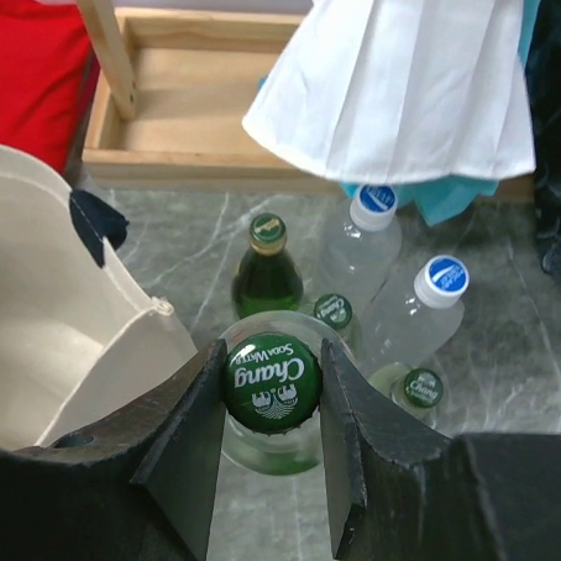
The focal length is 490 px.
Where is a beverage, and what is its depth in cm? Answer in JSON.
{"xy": [361, 235], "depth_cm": 35.9}
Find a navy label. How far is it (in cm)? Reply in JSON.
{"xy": [377, 198], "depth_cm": 33.5}
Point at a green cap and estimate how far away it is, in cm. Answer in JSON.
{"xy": [257, 386], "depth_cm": 10.5}
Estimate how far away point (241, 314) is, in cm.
44.1
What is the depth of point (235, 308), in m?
0.444
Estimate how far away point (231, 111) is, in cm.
61.2
